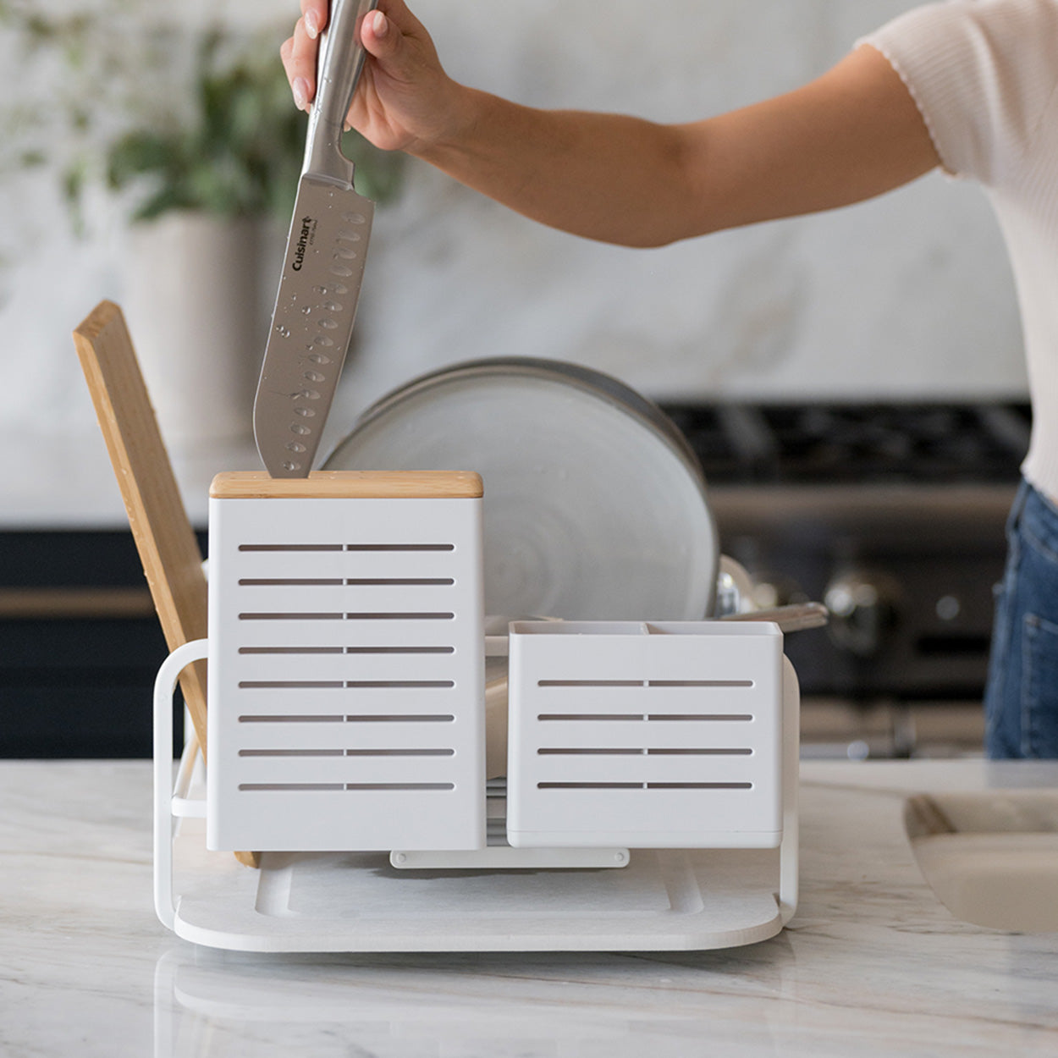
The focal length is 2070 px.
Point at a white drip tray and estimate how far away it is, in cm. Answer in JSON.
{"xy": [469, 904], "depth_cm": 121.8}
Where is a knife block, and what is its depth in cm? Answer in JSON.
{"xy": [346, 663], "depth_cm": 115.0}
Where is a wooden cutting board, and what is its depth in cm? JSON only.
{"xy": [149, 496], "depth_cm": 125.0}
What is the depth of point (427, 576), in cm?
114.6
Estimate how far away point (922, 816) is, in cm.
149.9
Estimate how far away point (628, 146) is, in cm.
154.9
